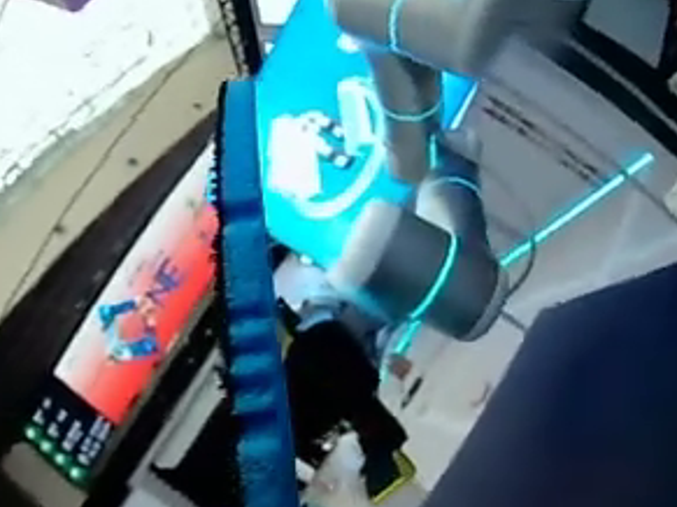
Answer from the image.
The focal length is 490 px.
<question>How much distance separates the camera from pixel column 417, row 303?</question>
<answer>483 millimeters</answer>
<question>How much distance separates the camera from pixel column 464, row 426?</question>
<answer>3622 millimeters</answer>
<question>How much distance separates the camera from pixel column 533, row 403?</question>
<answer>795 millimeters</answer>
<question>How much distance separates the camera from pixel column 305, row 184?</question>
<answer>1645 millimeters</answer>
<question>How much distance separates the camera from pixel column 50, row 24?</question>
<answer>3999 millimeters</answer>
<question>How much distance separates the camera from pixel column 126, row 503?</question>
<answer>6696 millimeters</answer>
